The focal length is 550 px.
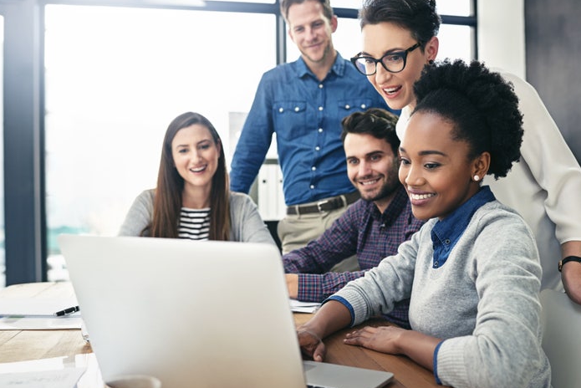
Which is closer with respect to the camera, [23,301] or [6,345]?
[6,345]

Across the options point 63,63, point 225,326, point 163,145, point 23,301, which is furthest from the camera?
point 63,63

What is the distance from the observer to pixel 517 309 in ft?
2.68

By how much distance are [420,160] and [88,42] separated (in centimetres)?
294

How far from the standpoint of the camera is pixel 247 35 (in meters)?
3.57

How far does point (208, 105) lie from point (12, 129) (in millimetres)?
1196

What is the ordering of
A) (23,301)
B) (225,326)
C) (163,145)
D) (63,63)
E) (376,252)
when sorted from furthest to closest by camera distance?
(63,63), (163,145), (376,252), (23,301), (225,326)

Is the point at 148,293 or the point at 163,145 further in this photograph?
the point at 163,145

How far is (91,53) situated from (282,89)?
55.1 inches

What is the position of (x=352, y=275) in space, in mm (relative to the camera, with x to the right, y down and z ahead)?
(180, 237, 1597)

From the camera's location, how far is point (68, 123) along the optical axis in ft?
11.3

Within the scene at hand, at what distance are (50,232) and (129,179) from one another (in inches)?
23.1

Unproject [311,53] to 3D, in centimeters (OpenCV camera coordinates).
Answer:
(10, -70, 274)

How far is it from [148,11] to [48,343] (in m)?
2.79

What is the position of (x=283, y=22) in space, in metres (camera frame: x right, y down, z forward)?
(-0.04, -1.11, 3.56)

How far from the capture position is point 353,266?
2216 mm

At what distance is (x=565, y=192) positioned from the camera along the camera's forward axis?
1420 mm

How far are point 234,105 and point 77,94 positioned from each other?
0.99 metres

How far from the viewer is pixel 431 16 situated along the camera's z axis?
5.30 feet

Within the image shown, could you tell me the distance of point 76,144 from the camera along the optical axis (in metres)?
3.46

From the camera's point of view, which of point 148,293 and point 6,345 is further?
point 6,345

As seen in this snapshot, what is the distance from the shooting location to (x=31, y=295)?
68.7 inches

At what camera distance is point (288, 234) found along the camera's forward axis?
2.69 metres
